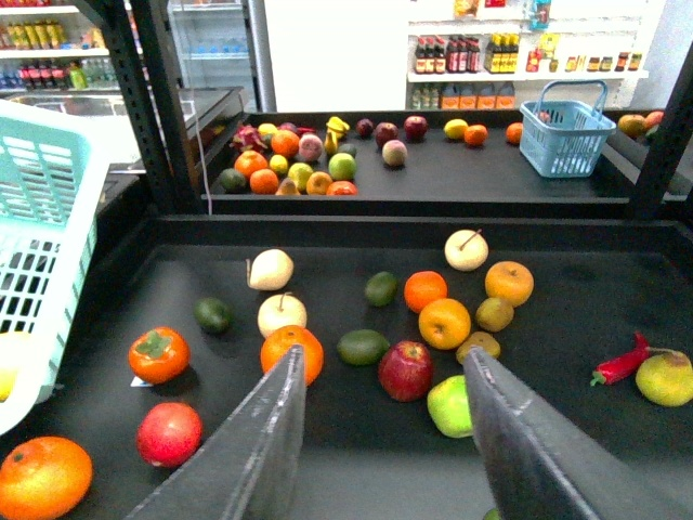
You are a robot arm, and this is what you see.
| more distant: the red apple at (406, 369) or the small yellow fruit at (455, 129) | The small yellow fruit |
| 3D distance between the orange at (275, 348) and the red chilli at (619, 363) | 53cm |
| the green apple at (449, 404) distance from viewpoint | 57cm |
